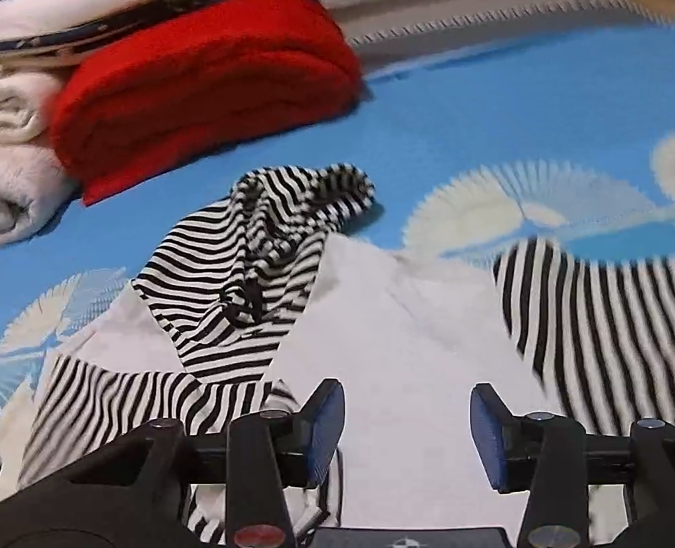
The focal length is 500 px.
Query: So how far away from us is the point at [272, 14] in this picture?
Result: About 30.5 in.
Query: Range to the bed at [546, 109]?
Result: About 26.5 in.
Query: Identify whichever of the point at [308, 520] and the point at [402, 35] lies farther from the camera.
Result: The point at [402, 35].
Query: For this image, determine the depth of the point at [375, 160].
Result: About 26.7 in.
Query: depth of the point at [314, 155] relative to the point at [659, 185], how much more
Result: About 11.1 in.
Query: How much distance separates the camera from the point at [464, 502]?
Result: About 11.1 in.
